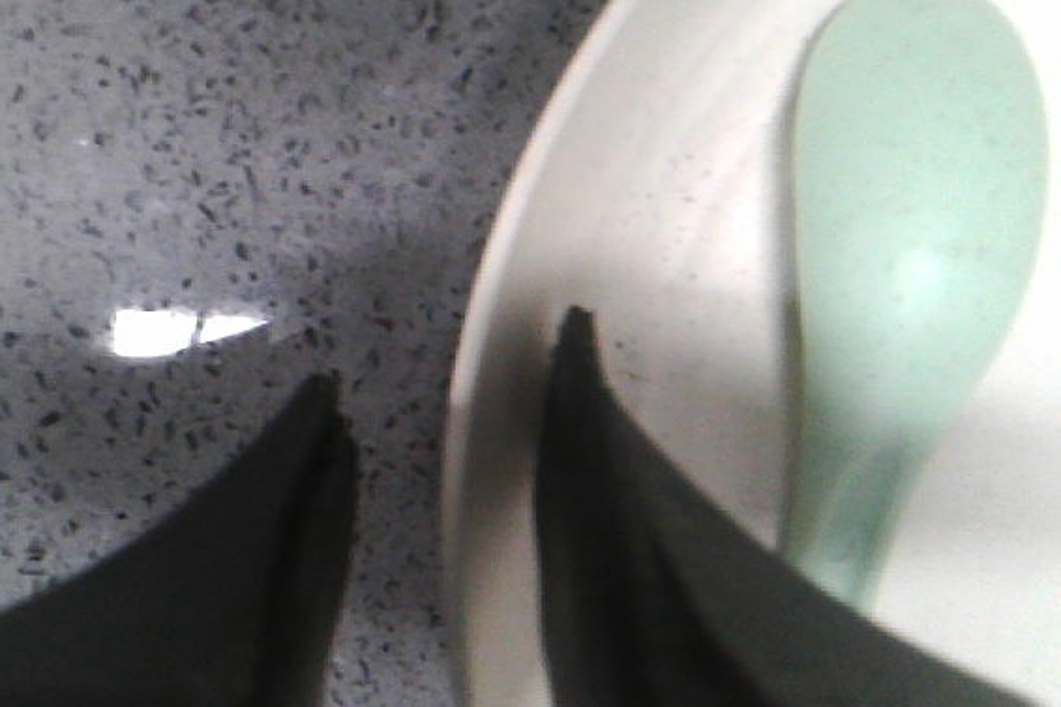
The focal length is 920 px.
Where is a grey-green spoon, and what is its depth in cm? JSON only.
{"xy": [921, 143], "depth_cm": 12.8}
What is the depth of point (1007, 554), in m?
0.14
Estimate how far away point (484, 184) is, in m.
0.14
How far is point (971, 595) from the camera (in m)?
0.14
